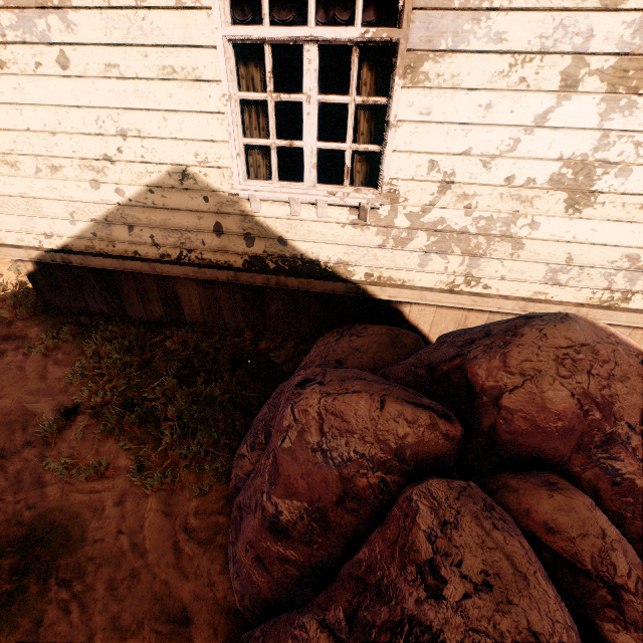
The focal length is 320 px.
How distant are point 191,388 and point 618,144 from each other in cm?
431

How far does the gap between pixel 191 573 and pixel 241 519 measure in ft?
2.60

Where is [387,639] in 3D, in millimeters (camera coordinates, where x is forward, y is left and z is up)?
(953, -195, -943)

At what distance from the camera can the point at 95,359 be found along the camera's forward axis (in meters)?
3.85

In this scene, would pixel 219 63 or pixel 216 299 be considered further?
pixel 216 299

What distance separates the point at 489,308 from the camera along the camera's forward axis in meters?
3.26

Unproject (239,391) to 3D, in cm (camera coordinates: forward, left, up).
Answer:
(335, 85, -73)

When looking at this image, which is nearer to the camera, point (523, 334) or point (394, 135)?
point (523, 334)

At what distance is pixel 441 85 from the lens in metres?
2.38

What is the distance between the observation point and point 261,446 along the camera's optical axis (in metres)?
2.47

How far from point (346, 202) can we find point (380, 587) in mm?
2709

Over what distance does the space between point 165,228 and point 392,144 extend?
2.45 m

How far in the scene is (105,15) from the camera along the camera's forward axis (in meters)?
2.48

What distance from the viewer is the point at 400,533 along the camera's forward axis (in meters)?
1.15

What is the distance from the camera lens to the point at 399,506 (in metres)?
1.20

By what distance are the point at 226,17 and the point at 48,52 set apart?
5.25ft

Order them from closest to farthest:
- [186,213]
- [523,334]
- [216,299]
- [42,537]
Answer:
[523,334] < [42,537] < [186,213] < [216,299]

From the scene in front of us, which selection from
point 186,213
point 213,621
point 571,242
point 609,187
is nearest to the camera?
point 213,621

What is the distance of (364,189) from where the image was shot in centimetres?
293

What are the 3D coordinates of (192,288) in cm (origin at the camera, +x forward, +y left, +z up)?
(401, 161, 41)

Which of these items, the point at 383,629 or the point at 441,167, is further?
the point at 441,167

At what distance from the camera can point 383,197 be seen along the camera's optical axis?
9.41 ft

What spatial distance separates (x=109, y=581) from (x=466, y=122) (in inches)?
164
